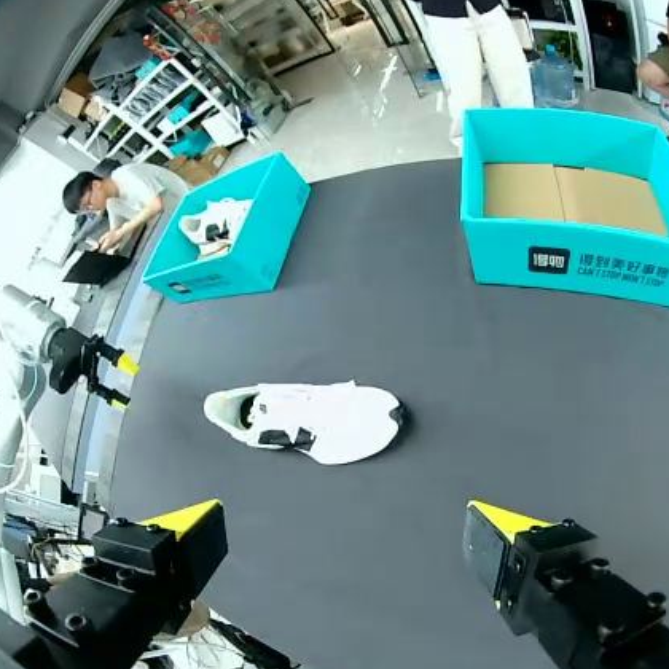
the shoe at 338,424 width, estimated: 10 cm
the shoe at 338,424 camera distance: 46 cm
